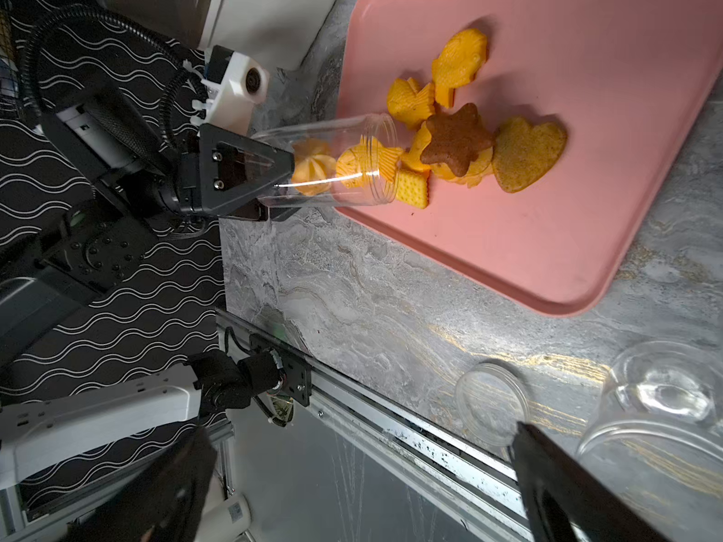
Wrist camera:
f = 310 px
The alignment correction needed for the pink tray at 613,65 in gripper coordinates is 15.7 centimeters to the right and 10.9 centimeters up.
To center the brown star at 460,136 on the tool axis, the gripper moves 6.9 centimeters to the right and 6.8 centimeters up.
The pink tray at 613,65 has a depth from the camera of 19.7 centimeters.
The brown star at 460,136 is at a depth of 23.1 centimeters.
